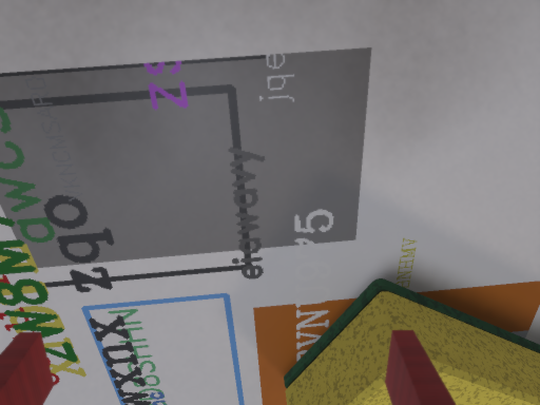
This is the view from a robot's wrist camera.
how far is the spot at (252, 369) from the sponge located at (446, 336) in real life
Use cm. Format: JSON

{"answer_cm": 8.6}

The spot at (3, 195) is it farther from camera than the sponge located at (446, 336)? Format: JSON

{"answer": false}

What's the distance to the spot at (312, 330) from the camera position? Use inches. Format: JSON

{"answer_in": 7.5}

